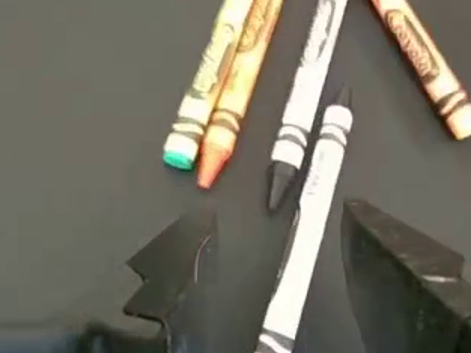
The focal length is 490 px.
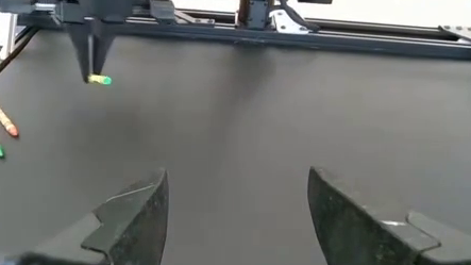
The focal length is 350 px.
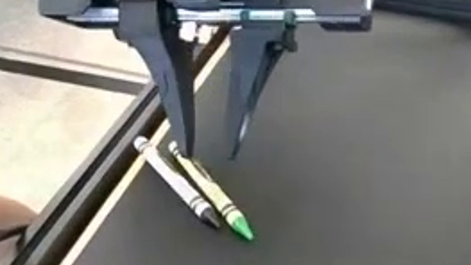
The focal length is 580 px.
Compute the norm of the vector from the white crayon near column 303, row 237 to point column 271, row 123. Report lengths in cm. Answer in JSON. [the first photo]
{"estimate_cm": 3.7}

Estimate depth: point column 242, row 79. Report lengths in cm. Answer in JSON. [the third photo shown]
{"estimate_cm": 32.4}

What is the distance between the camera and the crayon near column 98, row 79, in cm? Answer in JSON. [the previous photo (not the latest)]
{"estimate_cm": 38.5}

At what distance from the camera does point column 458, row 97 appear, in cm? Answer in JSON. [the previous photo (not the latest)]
{"estimate_cm": 48.8}

